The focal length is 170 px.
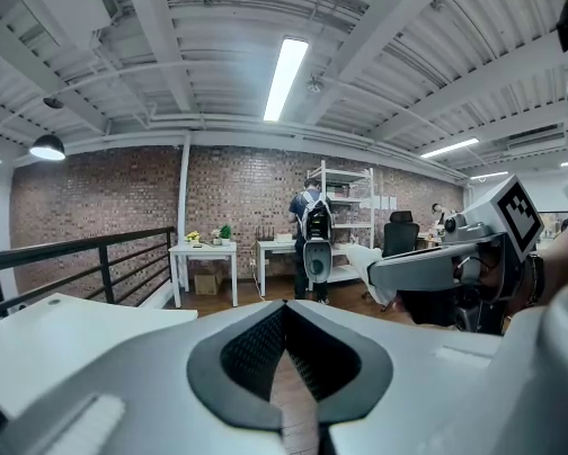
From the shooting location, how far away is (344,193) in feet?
9.143

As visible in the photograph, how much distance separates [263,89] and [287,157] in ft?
4.125

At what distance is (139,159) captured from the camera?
7.926 feet

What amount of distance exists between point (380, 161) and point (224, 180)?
3.436 metres

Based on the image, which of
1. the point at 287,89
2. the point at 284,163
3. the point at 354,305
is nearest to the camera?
the point at 287,89

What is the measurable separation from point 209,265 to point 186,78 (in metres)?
2.884

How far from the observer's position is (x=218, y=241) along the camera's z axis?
2.275 meters

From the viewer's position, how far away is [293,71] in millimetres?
1198

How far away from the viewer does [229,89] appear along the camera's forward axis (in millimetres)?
2075

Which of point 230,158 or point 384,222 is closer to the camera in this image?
point 230,158

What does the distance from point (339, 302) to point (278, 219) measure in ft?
5.590

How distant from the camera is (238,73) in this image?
5.817 ft

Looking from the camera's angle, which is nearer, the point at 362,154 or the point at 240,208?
the point at 240,208

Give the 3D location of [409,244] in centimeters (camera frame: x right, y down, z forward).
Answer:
(172.4, 25.7, 203.3)

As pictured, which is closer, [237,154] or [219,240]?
[219,240]

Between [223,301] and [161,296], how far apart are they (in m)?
0.850

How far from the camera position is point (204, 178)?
107.49 inches

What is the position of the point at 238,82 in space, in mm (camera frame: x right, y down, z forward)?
(-668, -2082, 1949)

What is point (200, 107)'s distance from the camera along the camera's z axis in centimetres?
243.2

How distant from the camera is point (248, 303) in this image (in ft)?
7.308

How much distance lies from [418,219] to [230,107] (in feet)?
17.046

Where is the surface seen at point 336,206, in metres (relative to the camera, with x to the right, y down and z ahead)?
(0.994, -0.393, 3.134)

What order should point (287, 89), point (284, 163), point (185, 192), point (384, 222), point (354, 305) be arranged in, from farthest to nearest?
1. point (384, 222)
2. point (284, 163)
3. point (185, 192)
4. point (354, 305)
5. point (287, 89)
